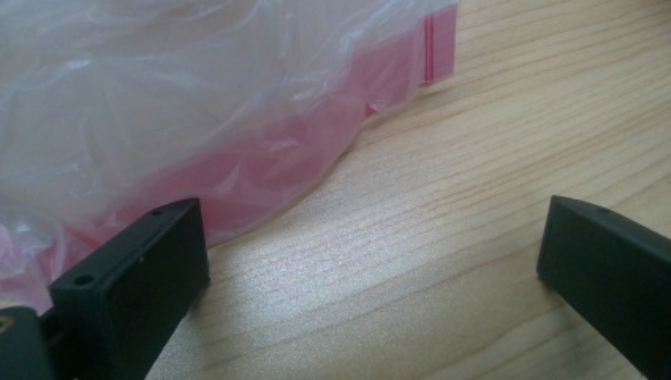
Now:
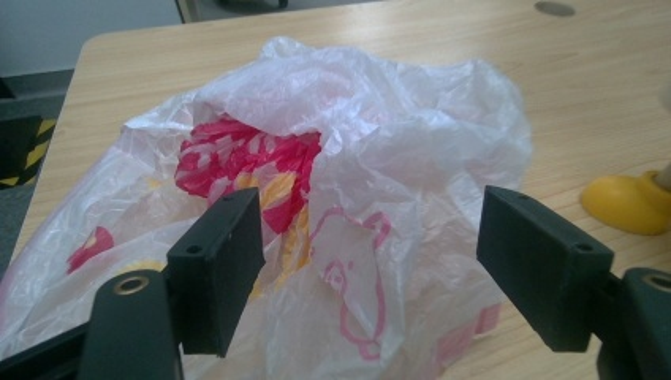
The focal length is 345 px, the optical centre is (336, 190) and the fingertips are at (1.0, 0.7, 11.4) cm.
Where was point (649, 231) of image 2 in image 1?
out of view
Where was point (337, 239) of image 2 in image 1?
out of view
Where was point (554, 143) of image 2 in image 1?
out of view
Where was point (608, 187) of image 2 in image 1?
out of view
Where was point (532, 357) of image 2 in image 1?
[499, 104]
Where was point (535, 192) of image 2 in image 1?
out of view
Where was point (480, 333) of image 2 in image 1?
[431, 81]
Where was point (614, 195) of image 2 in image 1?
out of view
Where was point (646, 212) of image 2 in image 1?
out of view
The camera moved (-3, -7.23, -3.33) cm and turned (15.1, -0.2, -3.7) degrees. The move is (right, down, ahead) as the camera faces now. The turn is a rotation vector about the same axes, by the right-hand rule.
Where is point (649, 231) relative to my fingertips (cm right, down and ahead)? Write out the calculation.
Same point in image 1: out of view, so can't triangulate
Estimated depth: about 20.3 cm
Right of the camera: about 18.7 cm
Down from the camera: about 2.5 cm
From the fingertips = (right, down, depth) - fingertips = (18.7, 2.5, 20.3) - (1.0, 0.7, 11.4) = (17.7, 1.8, 8.9) cm
Between the fingers? no
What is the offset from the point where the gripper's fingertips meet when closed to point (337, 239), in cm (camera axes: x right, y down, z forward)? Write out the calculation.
Same point in image 1: out of view, so can't triangulate
Estimated depth: about 11.7 cm
Right of the camera = (x - centre x) * depth / focal length = (337 - 336) * 11.7 / 345 = 0.0 cm
Down from the camera = (y - centre y) * depth / focal length = (239 - 190) * 11.7 / 345 = 1.7 cm
From the fingertips = (right, down, depth) - fingertips = (0.0, 1.7, 11.7) - (1.0, 0.7, 11.4) = (-1.0, 1.0, 0.3) cm
Between the fingers? yes
